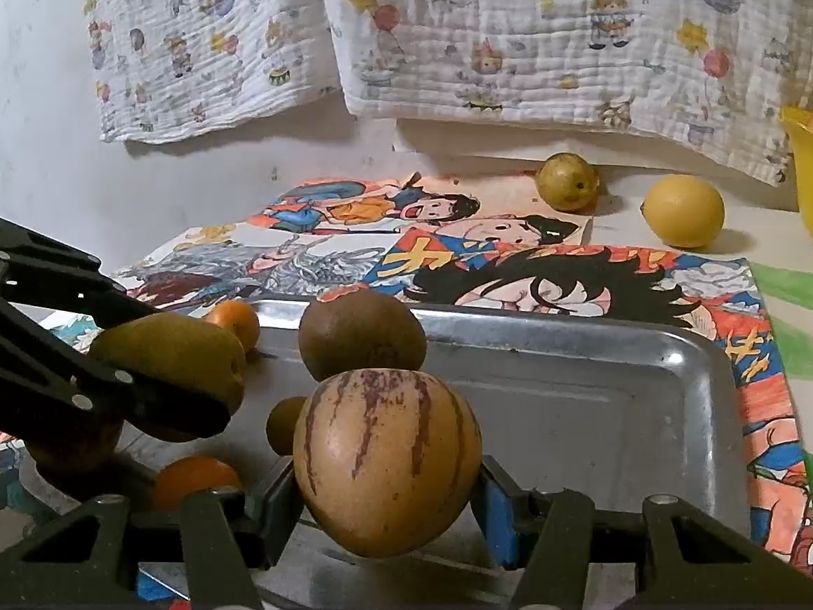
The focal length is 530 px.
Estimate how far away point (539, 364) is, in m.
0.248
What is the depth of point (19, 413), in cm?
12.5
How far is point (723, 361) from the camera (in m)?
0.198
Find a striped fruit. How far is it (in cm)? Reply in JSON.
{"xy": [387, 451], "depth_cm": 11.2}
